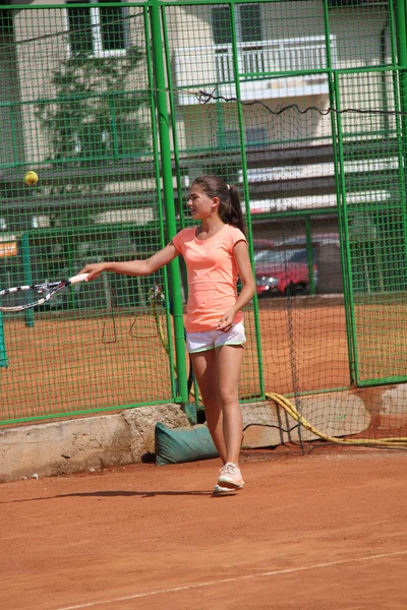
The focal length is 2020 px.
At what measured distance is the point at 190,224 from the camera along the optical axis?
778 inches

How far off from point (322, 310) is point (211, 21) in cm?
1581

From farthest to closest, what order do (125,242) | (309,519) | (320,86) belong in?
(320,86) > (125,242) > (309,519)

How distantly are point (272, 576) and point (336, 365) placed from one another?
15993mm

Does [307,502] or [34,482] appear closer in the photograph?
[307,502]

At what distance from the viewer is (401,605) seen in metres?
9.27

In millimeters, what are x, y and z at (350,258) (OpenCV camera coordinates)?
(1438, -453, 19750)

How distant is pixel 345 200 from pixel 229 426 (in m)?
5.57

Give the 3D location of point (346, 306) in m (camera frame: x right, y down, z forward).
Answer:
(1.41, 0.02, 19.86)

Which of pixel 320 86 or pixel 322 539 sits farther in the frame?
pixel 320 86

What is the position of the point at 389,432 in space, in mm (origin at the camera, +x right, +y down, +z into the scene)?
(1769, 1216, 19234)

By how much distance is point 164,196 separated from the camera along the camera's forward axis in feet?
62.0

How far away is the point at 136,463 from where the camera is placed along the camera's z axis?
18016mm

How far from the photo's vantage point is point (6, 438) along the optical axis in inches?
671

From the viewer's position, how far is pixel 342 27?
26250mm

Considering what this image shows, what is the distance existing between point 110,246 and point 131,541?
8641 millimetres

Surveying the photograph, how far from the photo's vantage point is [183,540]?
12297 mm

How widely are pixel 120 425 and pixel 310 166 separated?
32.6m

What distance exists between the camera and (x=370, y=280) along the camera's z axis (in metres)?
20.6

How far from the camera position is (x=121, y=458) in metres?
17.9

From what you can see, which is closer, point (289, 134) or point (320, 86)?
point (289, 134)

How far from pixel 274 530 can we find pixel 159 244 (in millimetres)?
6684

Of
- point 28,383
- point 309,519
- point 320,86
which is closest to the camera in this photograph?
point 309,519
